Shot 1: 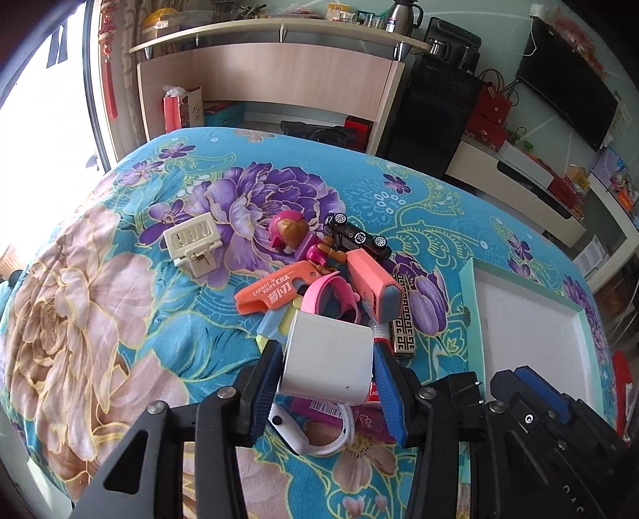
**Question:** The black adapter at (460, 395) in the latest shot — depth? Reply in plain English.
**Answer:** 5.1 inches or so.

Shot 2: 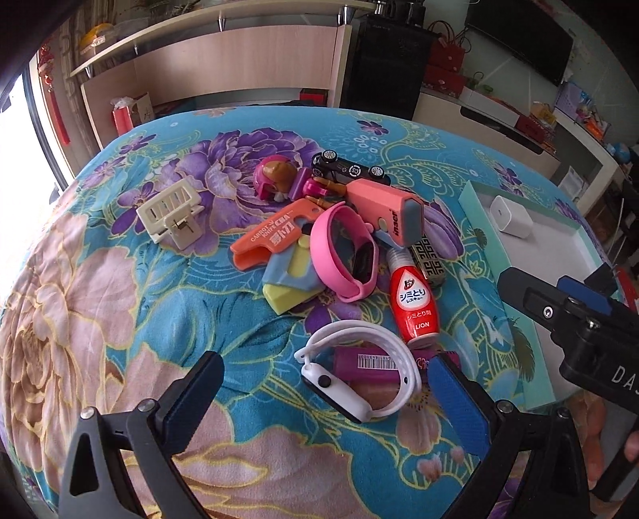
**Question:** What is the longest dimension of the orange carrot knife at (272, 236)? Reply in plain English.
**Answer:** Maybe 2.9 inches.

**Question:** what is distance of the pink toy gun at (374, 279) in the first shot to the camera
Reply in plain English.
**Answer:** Its depth is about 6.7 inches.

